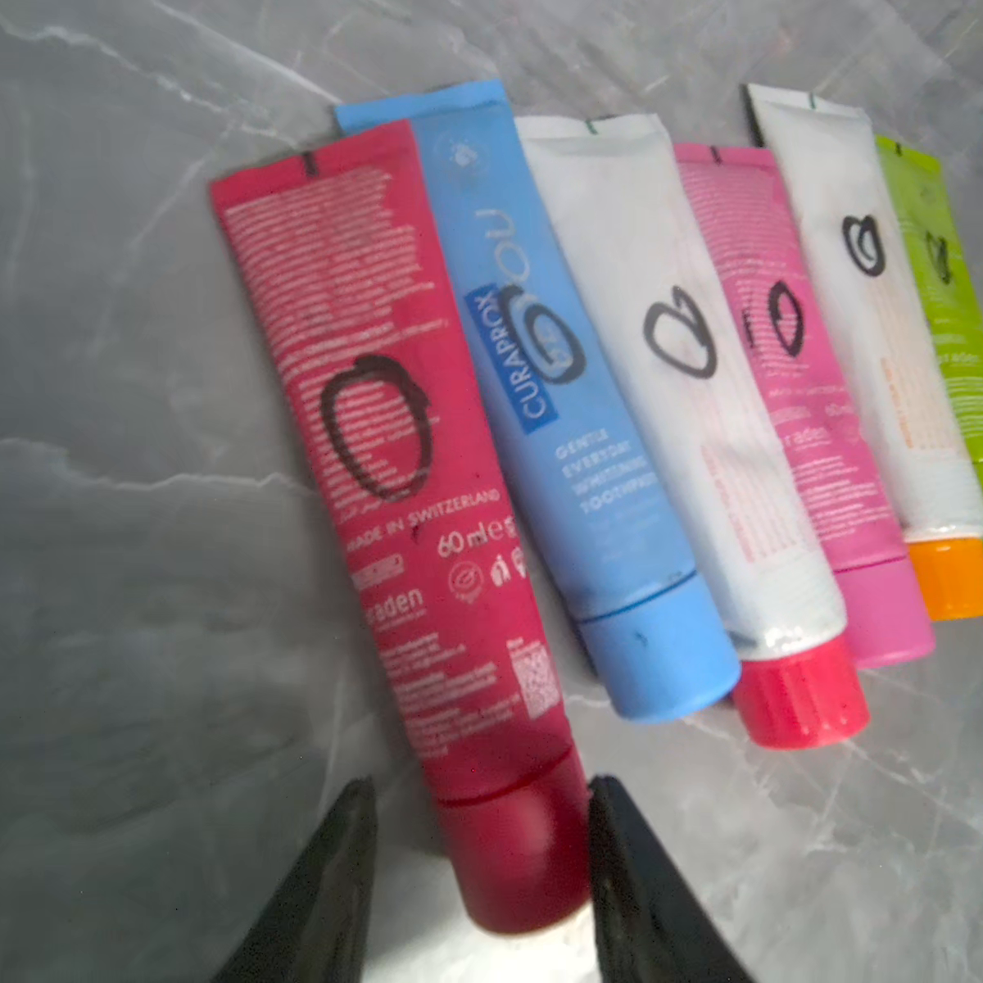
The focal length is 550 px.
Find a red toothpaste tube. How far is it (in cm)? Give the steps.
Position in the image: (328, 223)
Edges: (347, 563), (511, 510)
Span in the image = sqrt((511 - 347)**2 + (563 - 510)**2) = 172 px
Physical span ~ 3.1 cm
Distance = focal length * physical span / span in the image = 550 * 3.1 / 172 = 9.9 cm
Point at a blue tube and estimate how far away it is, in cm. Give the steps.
Position in the image: (574, 459)
Edges: (416, 95), (704, 707)
Span in the image = sqrt((704 - 416)**2 + (707 - 95)**2) = 676 px
Physical span ~ 14.7 cm
Distance = focal length * physical span / span in the image = 550 * 14.7 / 676 = 12.0 cm
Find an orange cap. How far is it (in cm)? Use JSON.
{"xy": [951, 561], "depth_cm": 14.4}
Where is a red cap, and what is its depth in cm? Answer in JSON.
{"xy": [519, 834], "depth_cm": 9.1}
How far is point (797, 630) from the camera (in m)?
0.119
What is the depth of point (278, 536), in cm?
11.2
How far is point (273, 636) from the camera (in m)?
0.108
